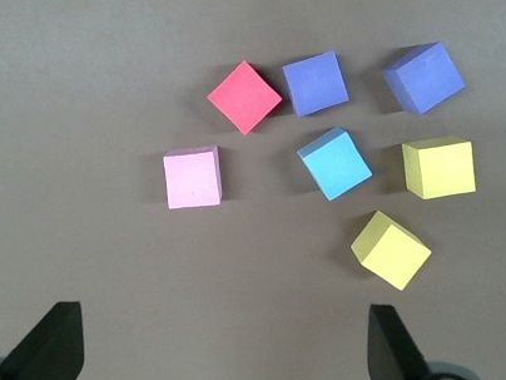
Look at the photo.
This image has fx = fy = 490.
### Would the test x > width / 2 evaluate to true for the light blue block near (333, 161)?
Yes

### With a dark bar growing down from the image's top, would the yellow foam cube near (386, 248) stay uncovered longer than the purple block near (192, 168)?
Yes

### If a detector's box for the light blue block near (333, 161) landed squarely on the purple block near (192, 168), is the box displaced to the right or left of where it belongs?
Left

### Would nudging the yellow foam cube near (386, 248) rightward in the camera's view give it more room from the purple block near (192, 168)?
Yes

